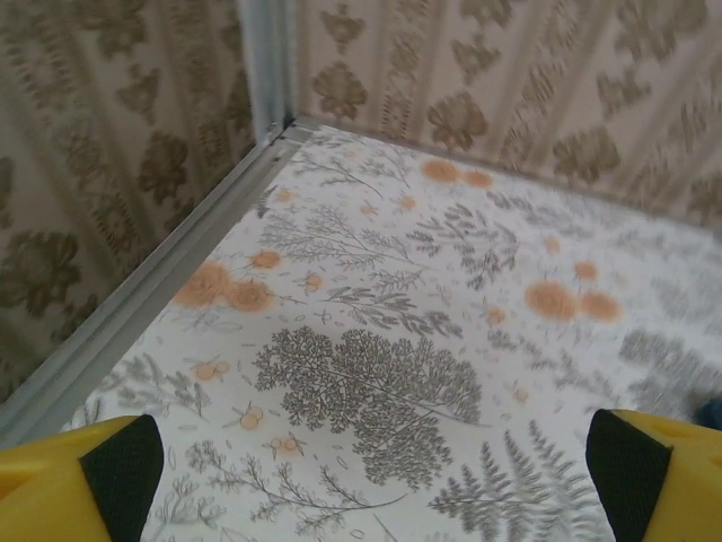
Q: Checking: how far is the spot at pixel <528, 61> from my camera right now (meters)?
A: 0.422 m
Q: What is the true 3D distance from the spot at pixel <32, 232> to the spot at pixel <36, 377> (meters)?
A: 0.100 m
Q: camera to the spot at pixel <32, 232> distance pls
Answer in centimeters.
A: 30.1 cm
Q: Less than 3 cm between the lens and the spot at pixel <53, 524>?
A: no
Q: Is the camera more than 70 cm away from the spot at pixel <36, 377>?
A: no
